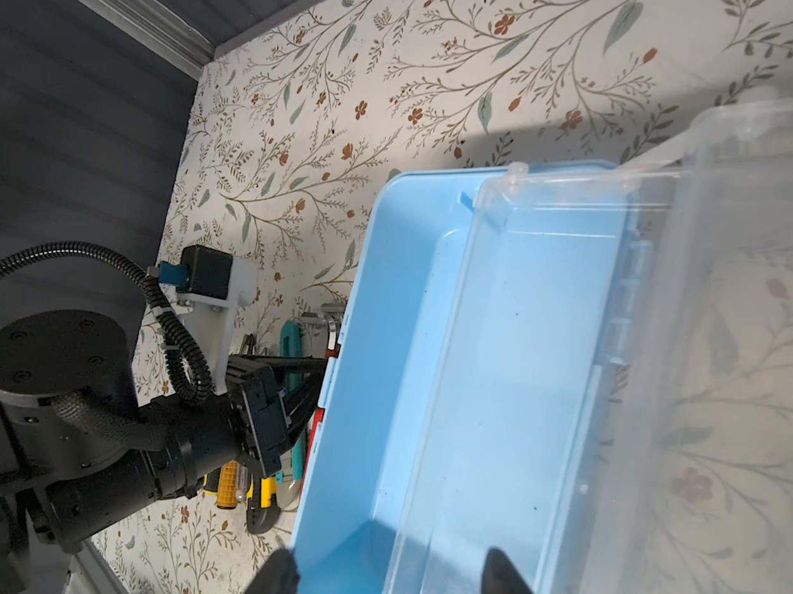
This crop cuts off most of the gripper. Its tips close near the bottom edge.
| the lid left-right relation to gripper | right |
